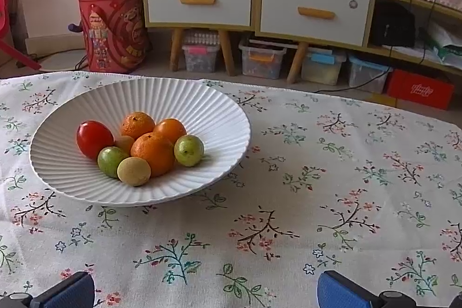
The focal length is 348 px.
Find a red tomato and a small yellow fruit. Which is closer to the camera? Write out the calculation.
Red tomato: pixel (93, 139), depth ≈ 31.0 cm
Small yellow fruit: pixel (134, 171), depth ≈ 28.2 cm
Depths: 28.2 < 31.0
Closer: small yellow fruit
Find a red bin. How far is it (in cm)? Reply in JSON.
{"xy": [113, 26], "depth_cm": 115.8}
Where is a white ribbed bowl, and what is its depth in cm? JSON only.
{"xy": [209, 119], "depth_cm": 35.6}
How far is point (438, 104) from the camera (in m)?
1.11
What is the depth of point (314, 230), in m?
0.28
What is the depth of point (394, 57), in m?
1.07
